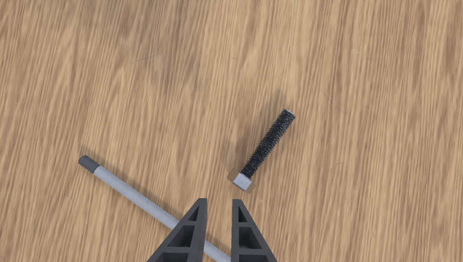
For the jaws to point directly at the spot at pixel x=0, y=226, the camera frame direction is down.
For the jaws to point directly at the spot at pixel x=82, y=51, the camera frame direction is up.
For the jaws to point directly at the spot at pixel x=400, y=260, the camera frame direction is down.
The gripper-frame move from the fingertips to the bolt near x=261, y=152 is 1.1 inches to the right, 0.2 inches up and 2.3 inches forward.
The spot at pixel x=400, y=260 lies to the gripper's right.
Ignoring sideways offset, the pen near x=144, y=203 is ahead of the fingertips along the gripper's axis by 1.8 inches.
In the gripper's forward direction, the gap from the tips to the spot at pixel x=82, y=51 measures 4.0 inches.
